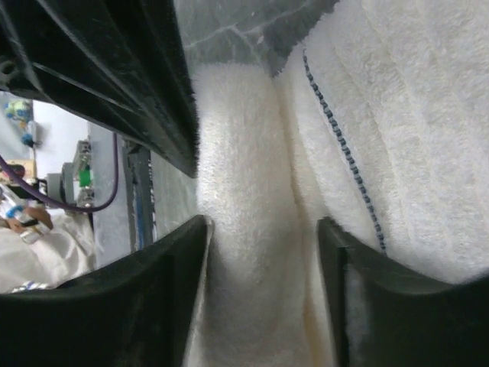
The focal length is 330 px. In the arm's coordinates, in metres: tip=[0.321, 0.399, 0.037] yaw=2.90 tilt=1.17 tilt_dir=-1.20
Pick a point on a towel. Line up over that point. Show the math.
Towel: pixel (415, 133)
Going straight down, the gripper lands at: (263, 223)
Error right in the image ≈ 0.070 m
Error up in the image ≈ 0.034 m
Image right, in the arm's axes = (cos(yaw), sin(yaw)) = (cos(2.90), sin(2.90)) = (-0.971, 0.239)
Image up, in the arm's axes = (-sin(yaw), cos(yaw)) = (-0.239, -0.971)
Move = error right × image right + error up × image up = 0.070 × (-0.971, 0.239) + 0.034 × (-0.239, -0.971) = (-0.076, -0.016) m
Target = tip + move = (0.321, 0.399) + (-0.076, -0.016) = (0.245, 0.383) m
Length of the move = √((-0.076)² + (-0.016)²) = 0.078 m
Lined up before the move (within 0.02 m)? 0.078 ≥ 0.02, so no
